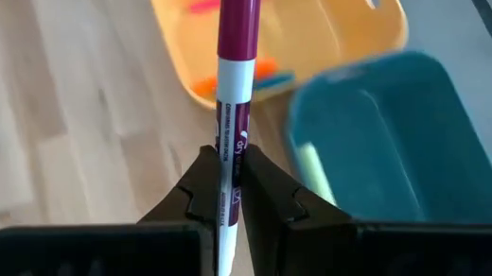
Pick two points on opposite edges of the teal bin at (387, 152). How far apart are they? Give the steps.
Real span ≈ 15.5 cm
Edges: (286, 137), (476, 137)
Span in pixels = 476 - 286 = 190 px
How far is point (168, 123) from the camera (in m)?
0.306
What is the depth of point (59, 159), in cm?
28.9
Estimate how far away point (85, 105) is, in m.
0.301
